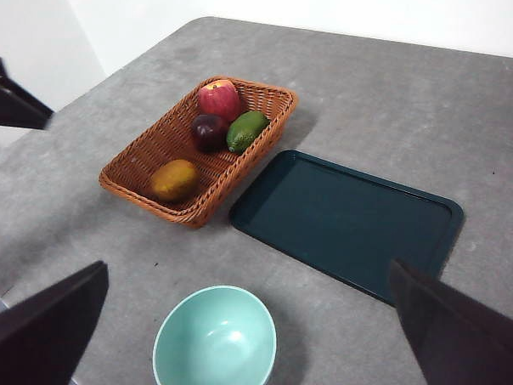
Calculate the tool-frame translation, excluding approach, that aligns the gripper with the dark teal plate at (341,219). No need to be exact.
Right 5 inches and down 6 inches.
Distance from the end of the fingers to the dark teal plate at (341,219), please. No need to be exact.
Roughly 15 inches.
